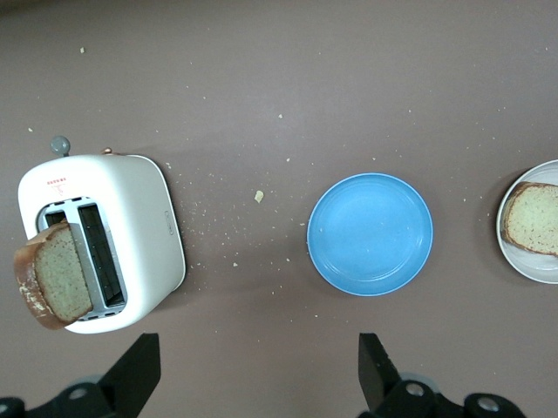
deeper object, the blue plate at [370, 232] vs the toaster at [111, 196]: the blue plate
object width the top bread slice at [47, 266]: 7 centimetres
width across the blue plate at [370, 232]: 20 centimetres
